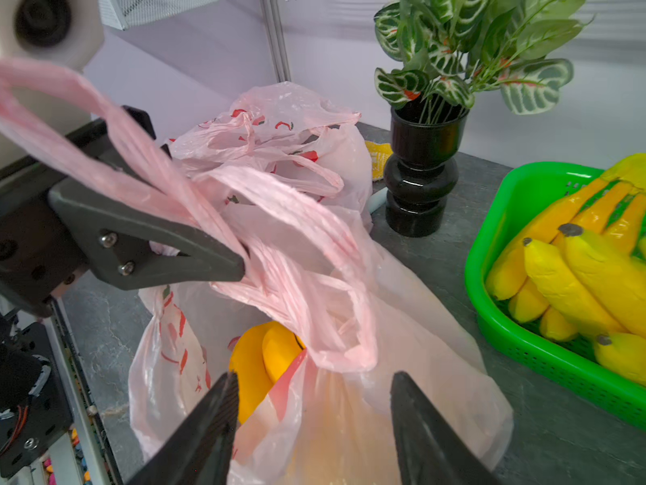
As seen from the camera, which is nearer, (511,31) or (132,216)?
(132,216)

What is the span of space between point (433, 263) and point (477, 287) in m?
0.137

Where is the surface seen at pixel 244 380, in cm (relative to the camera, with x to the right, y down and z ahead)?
(-5.8, 9.4, 19.9)

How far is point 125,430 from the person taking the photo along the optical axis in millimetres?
314

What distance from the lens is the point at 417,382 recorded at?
0.548 feet

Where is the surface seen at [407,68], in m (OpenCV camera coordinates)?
(0.078, -0.151, 0.251)

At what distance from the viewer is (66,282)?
0.131 metres

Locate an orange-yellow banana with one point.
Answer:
[259,357]

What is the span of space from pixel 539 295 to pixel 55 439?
0.578m

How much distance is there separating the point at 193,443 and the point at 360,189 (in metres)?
0.423

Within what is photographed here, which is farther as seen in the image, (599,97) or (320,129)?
(320,129)

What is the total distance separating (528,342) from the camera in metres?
0.242

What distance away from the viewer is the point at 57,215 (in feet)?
0.361

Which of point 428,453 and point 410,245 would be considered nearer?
point 428,453

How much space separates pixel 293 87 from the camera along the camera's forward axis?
65.0 cm

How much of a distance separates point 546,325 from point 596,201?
0.177m

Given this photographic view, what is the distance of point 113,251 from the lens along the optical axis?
0.393ft

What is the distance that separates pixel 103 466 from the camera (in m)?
0.296
